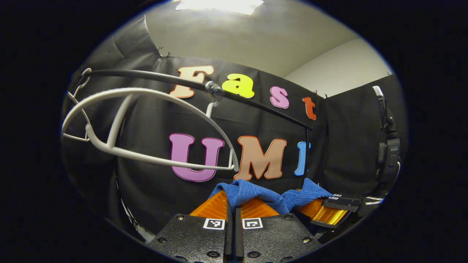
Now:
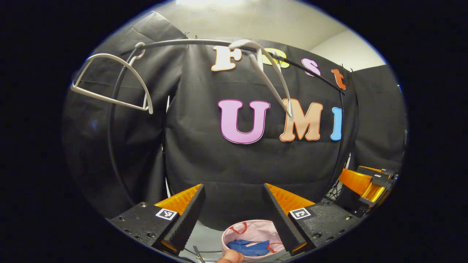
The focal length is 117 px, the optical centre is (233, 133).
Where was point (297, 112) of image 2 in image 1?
[255, 151]
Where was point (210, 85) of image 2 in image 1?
[165, 114]
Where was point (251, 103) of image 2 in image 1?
[204, 140]
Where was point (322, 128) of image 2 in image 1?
[285, 165]
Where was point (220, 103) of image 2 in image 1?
[171, 137]
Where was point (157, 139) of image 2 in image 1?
[111, 165]
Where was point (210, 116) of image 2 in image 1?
[160, 149]
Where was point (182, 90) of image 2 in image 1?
[136, 116]
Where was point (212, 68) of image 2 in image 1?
[171, 94]
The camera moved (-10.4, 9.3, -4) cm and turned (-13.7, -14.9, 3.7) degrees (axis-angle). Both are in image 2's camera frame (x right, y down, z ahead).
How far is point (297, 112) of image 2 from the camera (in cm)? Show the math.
Same point in image 1: (255, 151)
Lens distortion: too large to triangulate
Estimated depth ≈ 63.8 cm
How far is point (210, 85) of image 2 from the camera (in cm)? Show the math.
Same point in image 1: (165, 114)
Lens distortion: too large to triangulate
Estimated depth ≈ 66.4 cm
